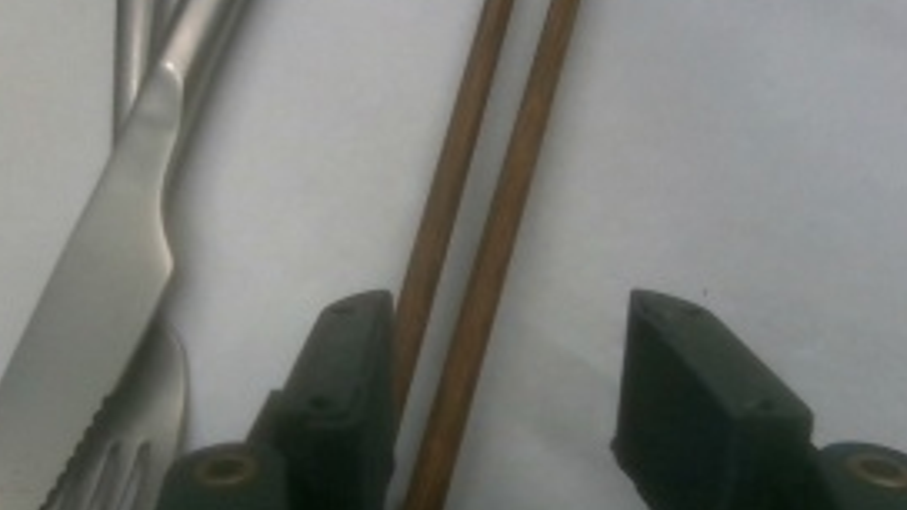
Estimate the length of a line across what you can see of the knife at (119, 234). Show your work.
Physical size ≈ 2.0 cm
Opposite edges: (80, 216), (170, 259)
Apparent size = √((170 - 80)² + (259 - 216)²) = 100 px
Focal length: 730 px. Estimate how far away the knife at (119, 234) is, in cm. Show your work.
Distance = focal length × physical size / apparent size = 730 × 2.0 / 100 = 14.6 cm
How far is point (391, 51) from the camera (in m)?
0.146
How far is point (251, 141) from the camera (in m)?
0.146
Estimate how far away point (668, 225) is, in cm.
13.5
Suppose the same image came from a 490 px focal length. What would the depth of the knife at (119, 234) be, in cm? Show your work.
Distance = focal length × physical size / apparent size = 490 × 2.0 / 100 = 9.8 cm
